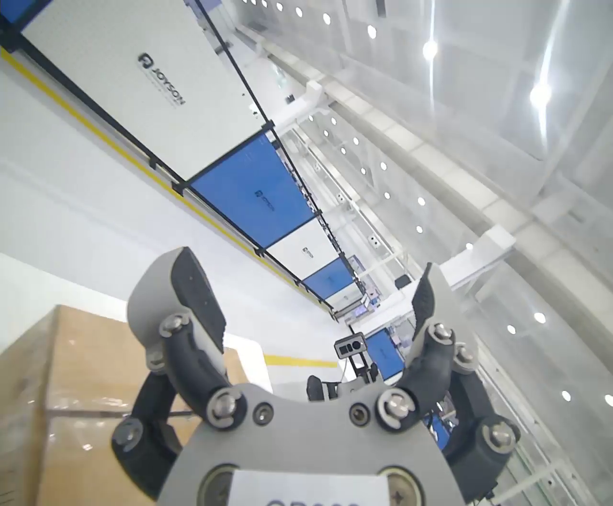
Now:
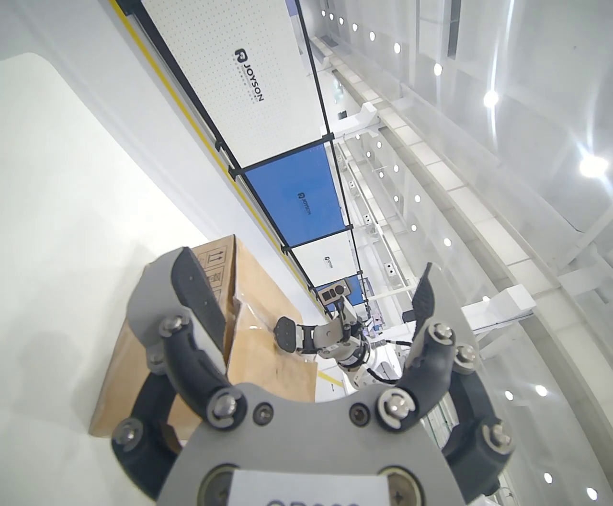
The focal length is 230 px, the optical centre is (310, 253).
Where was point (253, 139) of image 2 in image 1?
[186, 147]
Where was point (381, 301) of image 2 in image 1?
[373, 273]
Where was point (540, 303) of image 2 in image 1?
[520, 238]
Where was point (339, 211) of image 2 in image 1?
[304, 199]
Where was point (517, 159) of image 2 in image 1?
[469, 104]
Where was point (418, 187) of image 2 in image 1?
[381, 154]
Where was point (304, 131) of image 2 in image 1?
[240, 126]
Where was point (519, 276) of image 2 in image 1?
[495, 217]
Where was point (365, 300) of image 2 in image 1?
[354, 278]
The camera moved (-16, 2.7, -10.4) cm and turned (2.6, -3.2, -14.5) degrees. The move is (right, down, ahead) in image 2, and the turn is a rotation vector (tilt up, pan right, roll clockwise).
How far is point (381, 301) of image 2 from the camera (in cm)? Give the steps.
Match in image 1: (373, 273)
Lens distortion: small
With the camera's turn undone = (373, 273) rotated by (-2.6, 3.2, 14.5) degrees = (379, 301)
Disparity in x = 379 − 381 = -2 px, too small to triangulate
Depth ≈ 639.3 cm
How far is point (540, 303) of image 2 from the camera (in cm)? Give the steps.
Match in image 1: (520, 238)
Lens distortion: too large to triangulate
Depth ≈ 416.5 cm
